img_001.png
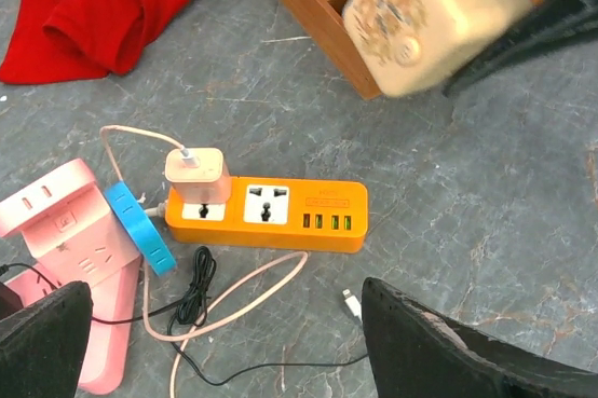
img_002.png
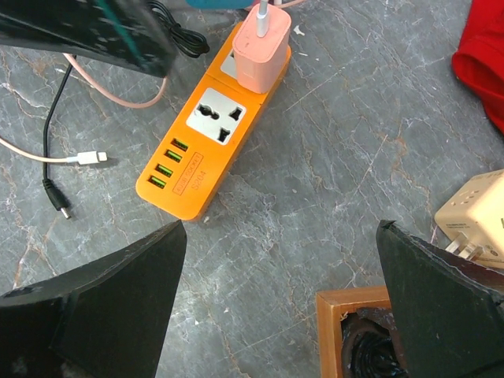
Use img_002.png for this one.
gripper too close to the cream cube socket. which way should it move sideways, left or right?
left
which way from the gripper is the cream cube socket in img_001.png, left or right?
left
